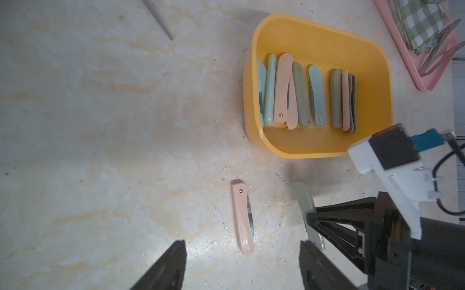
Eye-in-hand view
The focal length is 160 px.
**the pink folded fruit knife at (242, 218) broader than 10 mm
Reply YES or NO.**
YES

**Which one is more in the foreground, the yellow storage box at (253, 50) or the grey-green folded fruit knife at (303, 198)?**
the yellow storage box

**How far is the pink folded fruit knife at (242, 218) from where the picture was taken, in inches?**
9.1 in

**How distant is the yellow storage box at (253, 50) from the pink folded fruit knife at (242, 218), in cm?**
20.3 cm

